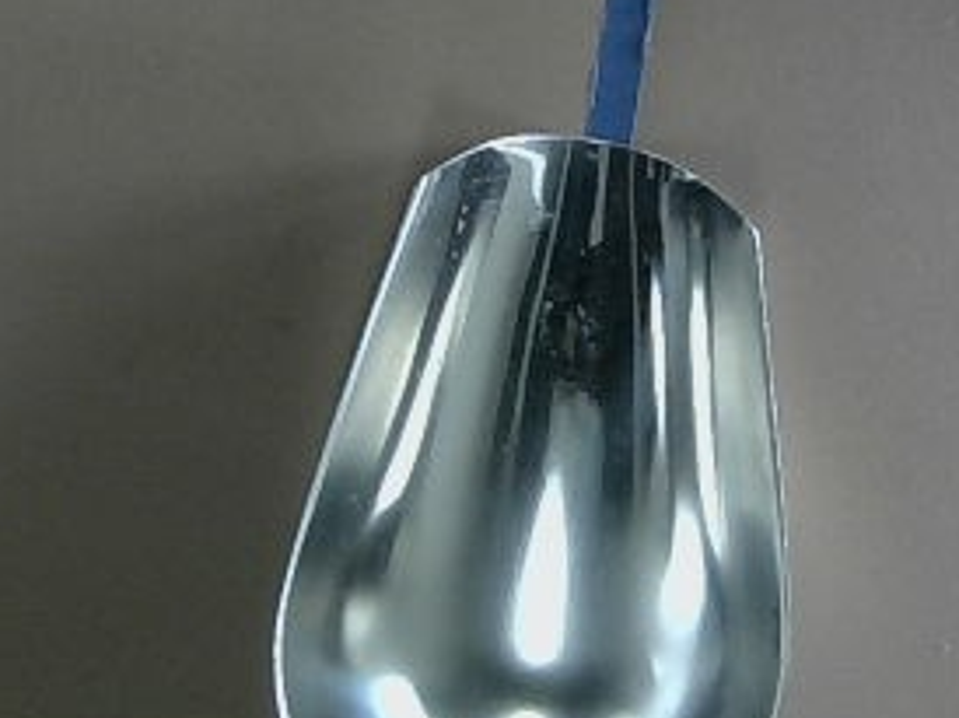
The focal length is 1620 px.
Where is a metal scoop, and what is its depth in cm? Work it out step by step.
Pixel: (530, 611)
Endpoints: (288, 579), (785, 579)
Apparent size = 785 - 288 = 497 px
Real size ≈ 9.8 cm
Distance from the camera = focal length · real size / apparent size = 1620 · 9.8 / 497 = 31.9 cm
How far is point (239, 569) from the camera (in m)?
0.346
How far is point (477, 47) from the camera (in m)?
0.345
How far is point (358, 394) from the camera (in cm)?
32.4
